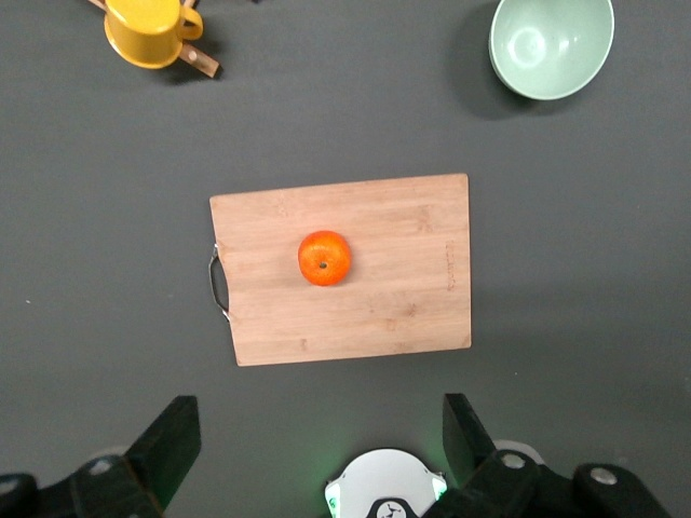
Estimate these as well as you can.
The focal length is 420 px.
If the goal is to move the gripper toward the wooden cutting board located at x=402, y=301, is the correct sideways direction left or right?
Right
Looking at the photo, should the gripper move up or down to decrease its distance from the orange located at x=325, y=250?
Up
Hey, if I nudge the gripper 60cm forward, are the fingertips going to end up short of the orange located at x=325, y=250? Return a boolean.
False
